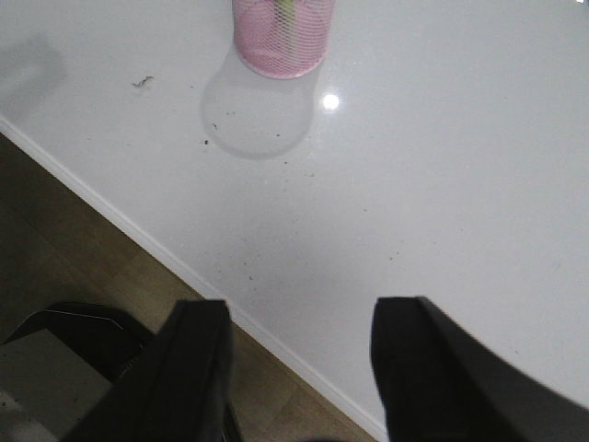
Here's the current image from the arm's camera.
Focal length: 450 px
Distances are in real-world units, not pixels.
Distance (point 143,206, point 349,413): 0.209 m
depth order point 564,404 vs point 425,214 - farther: point 425,214
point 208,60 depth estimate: 0.387 m
